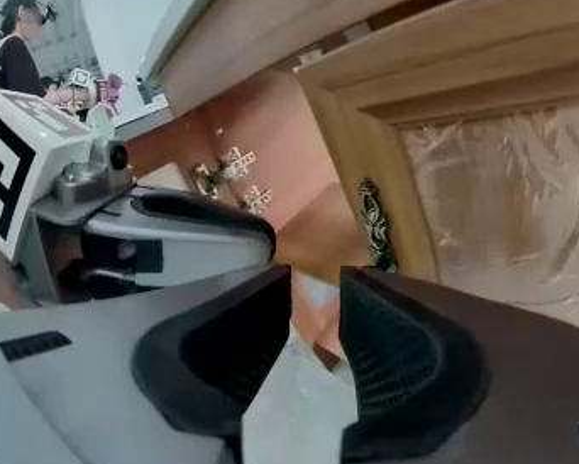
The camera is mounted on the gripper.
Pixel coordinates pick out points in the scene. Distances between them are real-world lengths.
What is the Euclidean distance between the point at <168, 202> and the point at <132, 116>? 79.8 cm
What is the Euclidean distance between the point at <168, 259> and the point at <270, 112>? 39.7 cm
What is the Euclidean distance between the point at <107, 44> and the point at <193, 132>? 288.0 cm
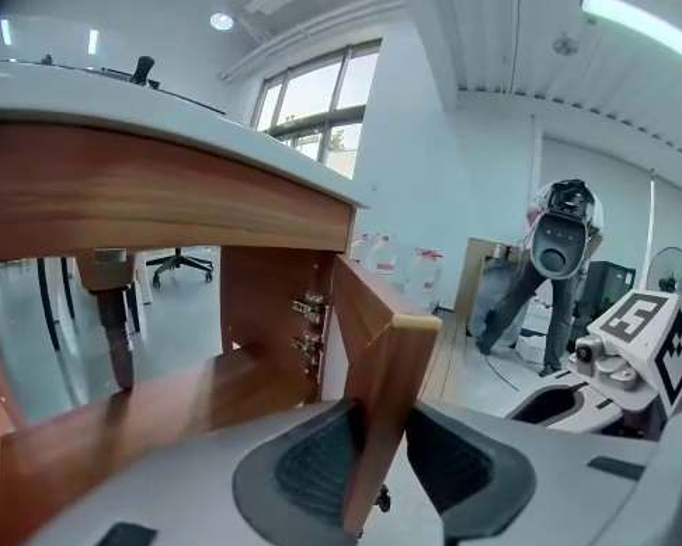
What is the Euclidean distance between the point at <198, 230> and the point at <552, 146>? 346.3 cm
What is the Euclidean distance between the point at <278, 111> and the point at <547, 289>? 599.0 cm
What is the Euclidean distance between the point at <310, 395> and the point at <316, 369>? 4.8 cm
